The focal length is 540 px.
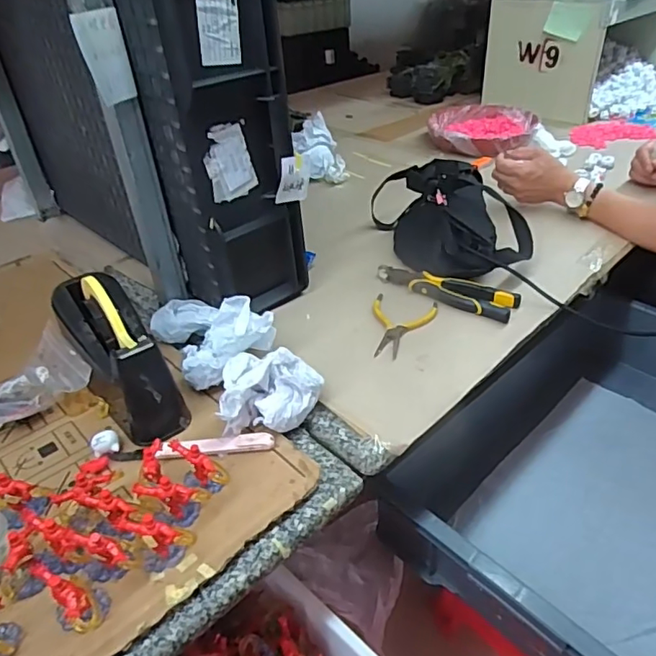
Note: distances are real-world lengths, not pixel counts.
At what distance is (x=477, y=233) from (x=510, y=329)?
15.9 centimetres

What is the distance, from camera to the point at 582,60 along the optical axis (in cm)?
135.0

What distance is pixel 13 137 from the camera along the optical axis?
0.964 m

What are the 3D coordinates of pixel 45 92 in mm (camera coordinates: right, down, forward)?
(-472, -395, 924)

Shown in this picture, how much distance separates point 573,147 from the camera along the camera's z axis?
1.180m

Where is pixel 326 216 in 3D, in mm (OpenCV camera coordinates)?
(-2, -206, 993)

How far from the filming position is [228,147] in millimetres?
601

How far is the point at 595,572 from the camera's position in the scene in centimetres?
66.3

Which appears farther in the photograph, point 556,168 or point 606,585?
point 556,168

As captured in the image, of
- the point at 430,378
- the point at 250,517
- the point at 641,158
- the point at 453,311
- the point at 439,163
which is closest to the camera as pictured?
the point at 250,517

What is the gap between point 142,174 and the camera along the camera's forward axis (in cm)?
62.9

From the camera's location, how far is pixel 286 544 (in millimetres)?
465

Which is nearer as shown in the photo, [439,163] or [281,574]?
[281,574]

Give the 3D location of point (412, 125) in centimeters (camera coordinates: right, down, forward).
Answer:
(23.9, -56.8, 150.1)

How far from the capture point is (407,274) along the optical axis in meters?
0.775

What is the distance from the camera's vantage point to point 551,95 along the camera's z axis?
1436 mm

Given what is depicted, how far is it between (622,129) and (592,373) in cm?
69.0

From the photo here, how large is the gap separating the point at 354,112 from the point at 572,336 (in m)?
1.003

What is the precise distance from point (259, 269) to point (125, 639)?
0.420 m

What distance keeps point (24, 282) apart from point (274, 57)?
557 mm

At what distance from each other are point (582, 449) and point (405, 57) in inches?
71.34

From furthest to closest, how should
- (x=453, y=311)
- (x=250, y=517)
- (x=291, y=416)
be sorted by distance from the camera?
(x=453, y=311)
(x=291, y=416)
(x=250, y=517)

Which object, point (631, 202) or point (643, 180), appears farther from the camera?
point (643, 180)
